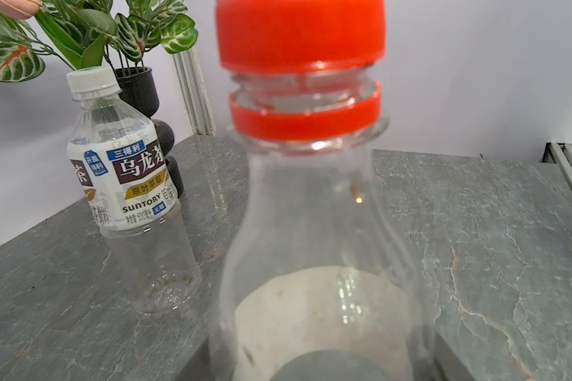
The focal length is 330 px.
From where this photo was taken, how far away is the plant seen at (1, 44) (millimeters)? That's 369 millimeters.
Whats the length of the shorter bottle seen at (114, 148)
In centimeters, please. Around 21.4 centimeters long.
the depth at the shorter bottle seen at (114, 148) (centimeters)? About 23.8 centimeters from the camera.
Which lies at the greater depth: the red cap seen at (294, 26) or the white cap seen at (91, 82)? the white cap
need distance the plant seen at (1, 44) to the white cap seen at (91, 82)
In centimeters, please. I get 24.9 centimeters.
